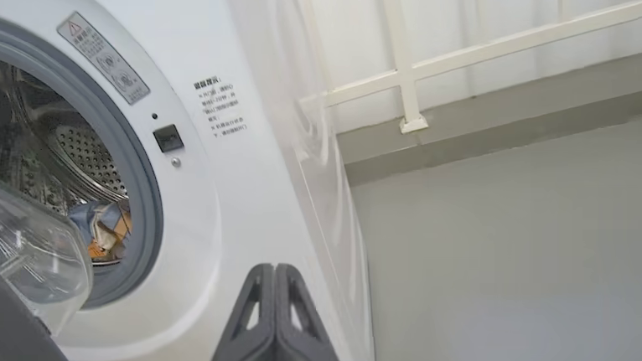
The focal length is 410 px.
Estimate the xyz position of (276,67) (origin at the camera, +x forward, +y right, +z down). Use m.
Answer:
(0.375, -0.040, -0.102)

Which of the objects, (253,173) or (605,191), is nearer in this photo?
(253,173)

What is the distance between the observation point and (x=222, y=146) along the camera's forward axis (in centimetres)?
32.3

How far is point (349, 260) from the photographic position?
56.2 centimetres

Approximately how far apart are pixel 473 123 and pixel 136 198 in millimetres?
930

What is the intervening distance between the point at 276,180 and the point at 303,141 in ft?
0.33

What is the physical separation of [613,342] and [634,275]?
0.14 metres

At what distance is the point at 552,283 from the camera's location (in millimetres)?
668

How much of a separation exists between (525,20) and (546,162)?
1.218ft

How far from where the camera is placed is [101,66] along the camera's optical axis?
0.31 meters

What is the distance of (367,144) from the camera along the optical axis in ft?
3.68

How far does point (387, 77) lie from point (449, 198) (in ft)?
1.15

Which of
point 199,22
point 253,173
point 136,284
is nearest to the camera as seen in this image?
point 199,22

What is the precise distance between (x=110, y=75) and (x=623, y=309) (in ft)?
2.27

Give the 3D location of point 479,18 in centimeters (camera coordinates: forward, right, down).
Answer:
(108.4, 38.6, -39.8)

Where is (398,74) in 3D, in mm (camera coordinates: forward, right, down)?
(1088, 192, -266)

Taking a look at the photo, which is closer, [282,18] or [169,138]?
[169,138]

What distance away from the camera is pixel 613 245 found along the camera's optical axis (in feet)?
2.30

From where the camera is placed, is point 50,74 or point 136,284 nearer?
point 50,74

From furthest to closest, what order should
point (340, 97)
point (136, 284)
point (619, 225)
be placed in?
1. point (340, 97)
2. point (619, 225)
3. point (136, 284)

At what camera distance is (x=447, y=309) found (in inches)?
26.49

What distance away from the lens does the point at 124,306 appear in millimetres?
433

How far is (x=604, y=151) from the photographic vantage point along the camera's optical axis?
955mm
